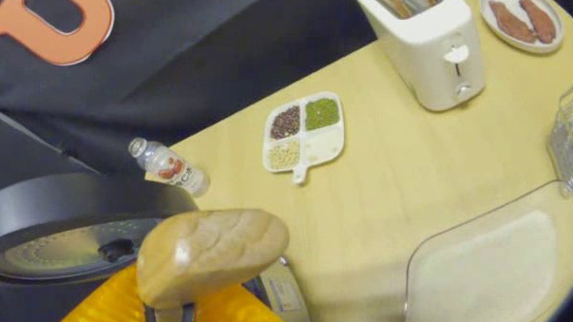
1. Please give distance of the spot at (235, 278) from the wooden spoon seen at (210, 254).
Approx. 1.4 cm
2. Farther one, the wooden spoon seen at (210, 254) or the spot at (194, 179)?
The spot at (194, 179)
3. What depth would a depth sensor at the camera report for the spot at (420, 84)?
Approx. 40.8 cm
4. Seen from the camera, which is farther off, the spot at (405, 185) or the spot at (126, 304)?
The spot at (405, 185)
5. What is the depth value of the spot at (334, 153)?
Approx. 50.7 cm
